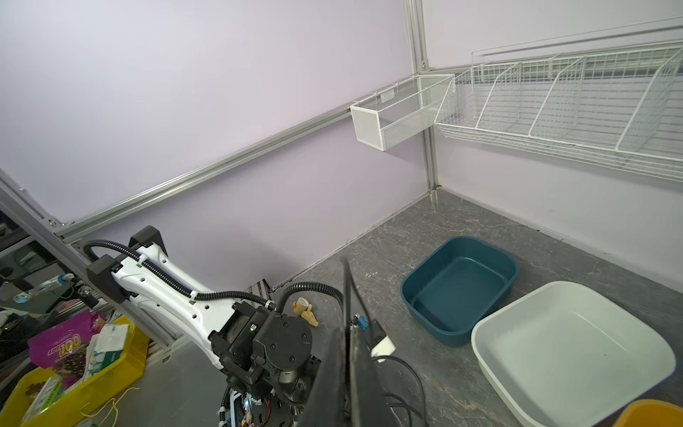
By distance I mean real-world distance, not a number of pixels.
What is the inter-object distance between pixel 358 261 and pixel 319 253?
0.171 m

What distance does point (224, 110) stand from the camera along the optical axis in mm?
587

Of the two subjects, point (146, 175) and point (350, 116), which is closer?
point (146, 175)

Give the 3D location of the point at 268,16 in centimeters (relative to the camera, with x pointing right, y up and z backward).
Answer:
(-18.2, 41.7, -56.4)

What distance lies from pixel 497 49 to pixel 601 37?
18.8 cm

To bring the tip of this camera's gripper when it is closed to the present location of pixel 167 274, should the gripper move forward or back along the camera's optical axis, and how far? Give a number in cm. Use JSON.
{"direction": "forward", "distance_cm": 25.1}

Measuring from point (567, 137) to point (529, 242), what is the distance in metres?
0.250

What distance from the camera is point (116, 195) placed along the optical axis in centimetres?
54.9

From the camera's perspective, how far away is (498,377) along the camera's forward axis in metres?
0.418

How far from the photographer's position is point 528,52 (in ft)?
1.695

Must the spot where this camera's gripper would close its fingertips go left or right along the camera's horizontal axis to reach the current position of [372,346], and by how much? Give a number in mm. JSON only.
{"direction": "right", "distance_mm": 40}

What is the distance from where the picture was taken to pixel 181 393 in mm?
572

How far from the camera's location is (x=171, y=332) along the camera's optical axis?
0.705 meters

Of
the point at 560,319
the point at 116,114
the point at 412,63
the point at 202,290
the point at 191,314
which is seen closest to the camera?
the point at 191,314

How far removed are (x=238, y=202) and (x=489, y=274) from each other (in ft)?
2.219

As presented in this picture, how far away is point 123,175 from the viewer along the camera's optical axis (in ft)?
1.780

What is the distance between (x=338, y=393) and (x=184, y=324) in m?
0.382

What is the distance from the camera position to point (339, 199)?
819 millimetres

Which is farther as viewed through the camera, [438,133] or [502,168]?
[438,133]

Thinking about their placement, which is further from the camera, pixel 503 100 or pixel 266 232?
pixel 266 232

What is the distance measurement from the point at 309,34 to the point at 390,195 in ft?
1.808

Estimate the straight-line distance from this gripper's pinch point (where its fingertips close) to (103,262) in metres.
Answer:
0.409

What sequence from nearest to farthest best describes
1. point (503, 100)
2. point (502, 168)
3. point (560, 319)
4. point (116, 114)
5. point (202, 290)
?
point (202, 290)
point (560, 319)
point (116, 114)
point (503, 100)
point (502, 168)

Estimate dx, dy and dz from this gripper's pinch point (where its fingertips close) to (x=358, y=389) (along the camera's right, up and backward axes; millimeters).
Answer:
(4, 4, 31)

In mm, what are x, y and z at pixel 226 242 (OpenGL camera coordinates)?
(-346, -101, -695)

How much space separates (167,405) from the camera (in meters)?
0.556

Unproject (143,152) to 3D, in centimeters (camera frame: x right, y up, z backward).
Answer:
(-46.0, 11.2, -54.5)
